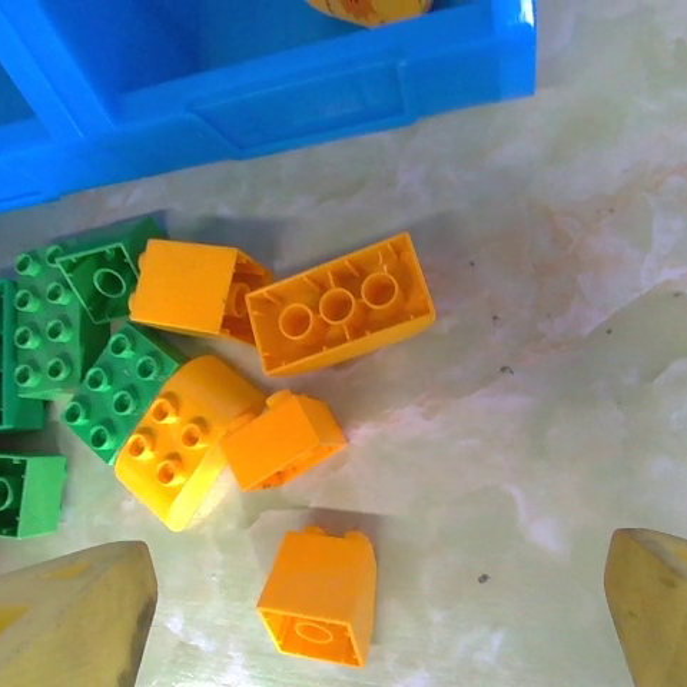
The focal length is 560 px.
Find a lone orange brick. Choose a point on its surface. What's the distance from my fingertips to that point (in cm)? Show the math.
Where the fingertips would meet: at (379, 562), depth ≈ 9.3 cm
Lone orange brick: at (319, 594), depth ≈ 17.6 cm
Forward = object depth − fingertip depth = 17.6 − 9.3 = 8.3 cm
Right of the fingertips ≈ -1.7 cm
Down from the fingertips ≈ 4.3 cm
Total distance = √(forward² + right² + down²) = √(8.3² + (-1.7)² + 4.3²) = 9.5 cm
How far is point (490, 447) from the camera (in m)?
0.20
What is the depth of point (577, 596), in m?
0.18
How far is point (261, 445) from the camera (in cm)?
18.4
